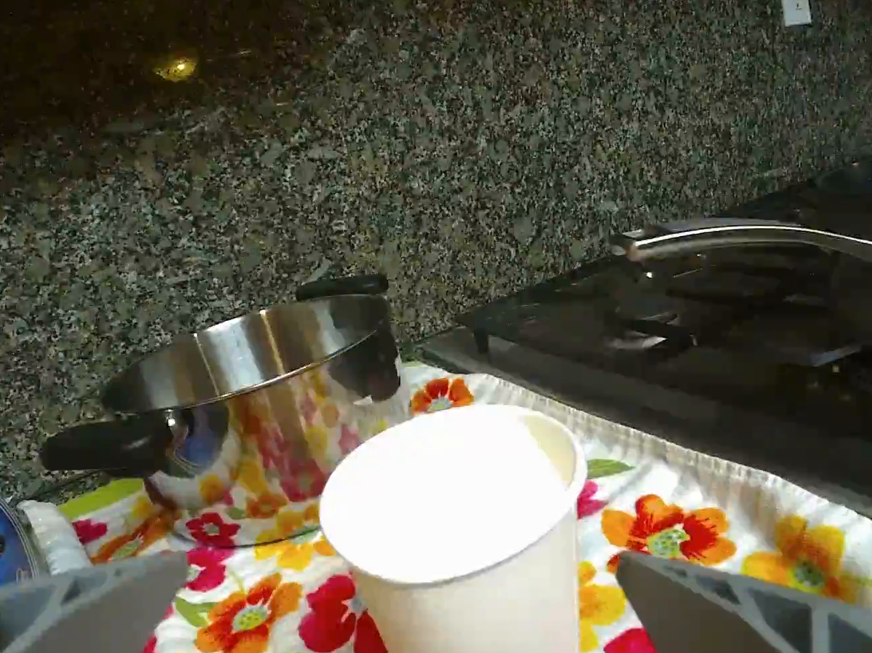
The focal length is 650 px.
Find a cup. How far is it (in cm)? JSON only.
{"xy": [450, 515], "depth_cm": 22.9}
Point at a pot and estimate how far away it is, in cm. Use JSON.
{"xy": [254, 405], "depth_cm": 33.5}
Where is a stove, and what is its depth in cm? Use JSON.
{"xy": [718, 354], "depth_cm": 43.8}
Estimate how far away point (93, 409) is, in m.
0.57
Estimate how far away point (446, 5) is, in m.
0.64
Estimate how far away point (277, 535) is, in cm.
37.2
